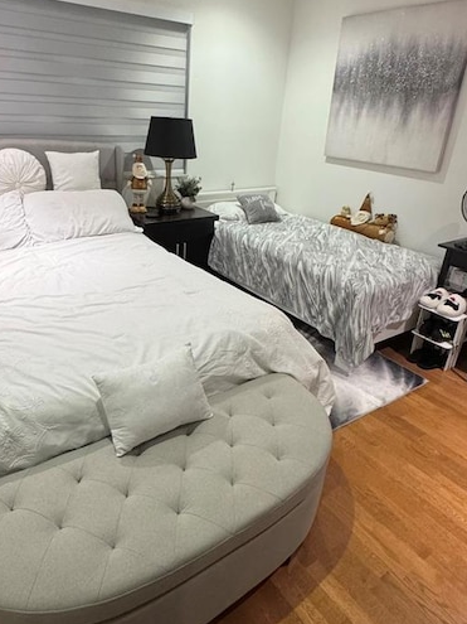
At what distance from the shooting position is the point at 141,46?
310cm

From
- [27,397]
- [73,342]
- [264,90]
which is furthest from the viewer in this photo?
[264,90]

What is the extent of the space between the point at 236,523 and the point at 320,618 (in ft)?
1.84

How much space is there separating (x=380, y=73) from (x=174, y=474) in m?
3.31

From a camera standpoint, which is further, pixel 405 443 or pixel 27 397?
pixel 405 443

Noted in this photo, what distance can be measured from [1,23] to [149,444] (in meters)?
2.82

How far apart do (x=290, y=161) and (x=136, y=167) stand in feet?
5.46

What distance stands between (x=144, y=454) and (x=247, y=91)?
3492mm

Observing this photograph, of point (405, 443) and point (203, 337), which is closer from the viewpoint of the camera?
point (203, 337)

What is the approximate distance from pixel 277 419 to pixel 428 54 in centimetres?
288

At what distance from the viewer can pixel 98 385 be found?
132cm

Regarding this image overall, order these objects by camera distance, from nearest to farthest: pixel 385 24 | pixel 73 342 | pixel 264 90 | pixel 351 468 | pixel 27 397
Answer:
1. pixel 27 397
2. pixel 73 342
3. pixel 351 468
4. pixel 385 24
5. pixel 264 90

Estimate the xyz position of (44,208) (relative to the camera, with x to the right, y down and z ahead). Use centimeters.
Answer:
(-117, -64, 252)

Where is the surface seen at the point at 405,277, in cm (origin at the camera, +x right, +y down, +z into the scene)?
(105, -22, 273)

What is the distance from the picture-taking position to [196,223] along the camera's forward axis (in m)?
3.36

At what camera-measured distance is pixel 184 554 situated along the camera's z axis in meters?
1.07

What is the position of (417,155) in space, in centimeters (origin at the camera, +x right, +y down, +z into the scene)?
(133, -116, 321)

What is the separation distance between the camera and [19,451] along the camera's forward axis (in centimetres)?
122

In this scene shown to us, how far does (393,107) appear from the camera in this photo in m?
3.26

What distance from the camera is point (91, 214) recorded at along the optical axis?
2623 millimetres

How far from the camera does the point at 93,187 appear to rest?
2897 millimetres

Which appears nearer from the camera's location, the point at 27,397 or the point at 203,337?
the point at 27,397

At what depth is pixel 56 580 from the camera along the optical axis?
963 mm
